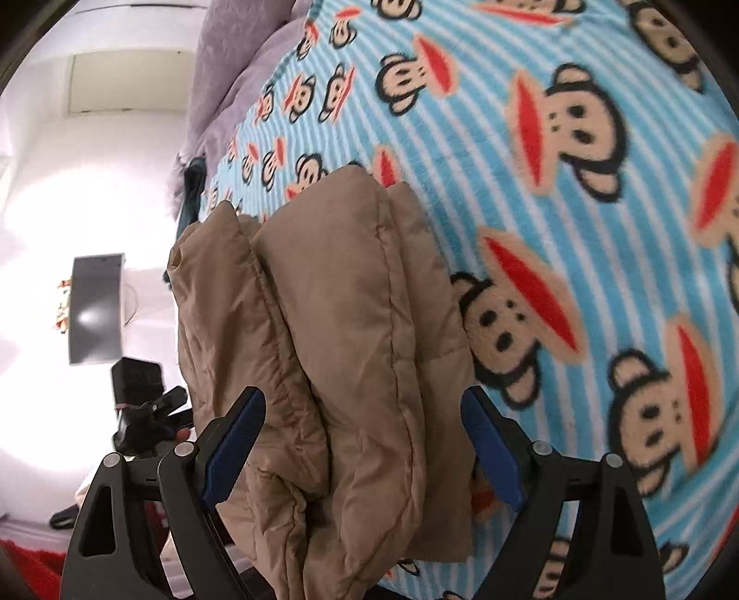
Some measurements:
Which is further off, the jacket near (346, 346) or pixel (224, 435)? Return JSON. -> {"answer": "jacket near (346, 346)"}
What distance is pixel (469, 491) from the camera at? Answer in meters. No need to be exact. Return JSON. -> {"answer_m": 0.11}
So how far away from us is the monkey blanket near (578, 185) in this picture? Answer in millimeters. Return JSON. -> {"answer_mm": 85}
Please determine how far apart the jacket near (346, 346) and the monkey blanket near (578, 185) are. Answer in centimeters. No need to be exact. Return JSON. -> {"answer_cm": 12}
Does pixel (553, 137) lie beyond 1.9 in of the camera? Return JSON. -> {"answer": true}
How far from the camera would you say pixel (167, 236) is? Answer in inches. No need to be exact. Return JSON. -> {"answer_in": 67}
